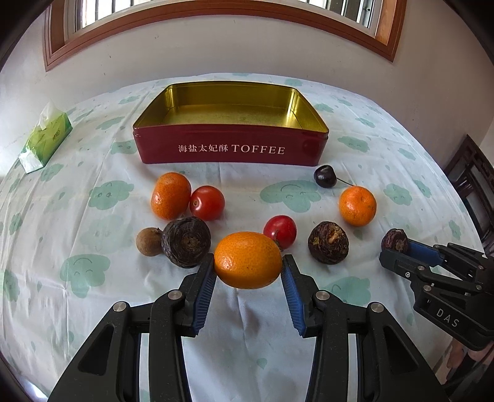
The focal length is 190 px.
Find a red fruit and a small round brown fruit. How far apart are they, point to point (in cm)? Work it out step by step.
Red fruit: at (280, 228), depth: about 14.7 cm
Small round brown fruit: at (148, 240), depth: about 13.2 cm
Difference across the image: about 10.3 cm
Depth difference = 14.7 - 13.2 = 1.5 cm
Distance = sqrt(difference across the image^2 + depth difference^2) = sqrt(10.3^2 + 1.5^2) = 10.4 cm
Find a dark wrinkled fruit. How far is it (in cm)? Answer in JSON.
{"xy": [186, 240], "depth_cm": 13.3}
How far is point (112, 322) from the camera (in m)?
0.050
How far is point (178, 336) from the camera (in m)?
0.055
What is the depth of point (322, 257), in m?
0.146
